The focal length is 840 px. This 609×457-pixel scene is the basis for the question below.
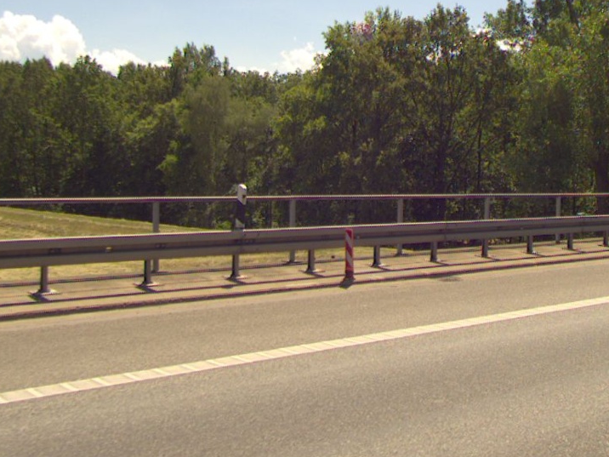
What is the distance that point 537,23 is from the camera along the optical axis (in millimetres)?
77403

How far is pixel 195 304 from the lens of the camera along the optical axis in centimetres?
986

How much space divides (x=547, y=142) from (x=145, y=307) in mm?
73759

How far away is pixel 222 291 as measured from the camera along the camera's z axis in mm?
10403

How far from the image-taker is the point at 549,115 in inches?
2583

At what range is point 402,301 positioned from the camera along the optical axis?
398 inches

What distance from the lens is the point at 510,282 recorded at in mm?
11900

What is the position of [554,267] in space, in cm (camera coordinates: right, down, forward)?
(412, 62, 1372)

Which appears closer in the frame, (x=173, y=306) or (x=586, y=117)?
(x=173, y=306)

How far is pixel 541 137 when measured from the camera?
257 feet

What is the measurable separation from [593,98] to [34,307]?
207 ft

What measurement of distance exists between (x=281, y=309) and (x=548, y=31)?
2928 inches

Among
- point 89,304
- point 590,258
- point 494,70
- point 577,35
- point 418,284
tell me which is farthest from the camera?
point 494,70

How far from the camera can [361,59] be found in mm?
77697

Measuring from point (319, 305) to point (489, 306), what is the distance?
1.95m

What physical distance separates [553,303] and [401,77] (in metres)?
66.7

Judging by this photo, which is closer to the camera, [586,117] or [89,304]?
[89,304]

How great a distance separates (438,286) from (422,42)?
2763 inches

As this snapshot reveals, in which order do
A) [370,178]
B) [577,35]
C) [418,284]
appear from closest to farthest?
[418,284]
[577,35]
[370,178]

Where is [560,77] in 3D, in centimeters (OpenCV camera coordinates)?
(1928, -1093, 6198)

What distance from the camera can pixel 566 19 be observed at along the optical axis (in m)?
66.5

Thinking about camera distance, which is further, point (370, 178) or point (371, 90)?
point (371, 90)

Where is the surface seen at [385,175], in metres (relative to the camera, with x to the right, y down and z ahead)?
(7.42, -4.63, 76.22)
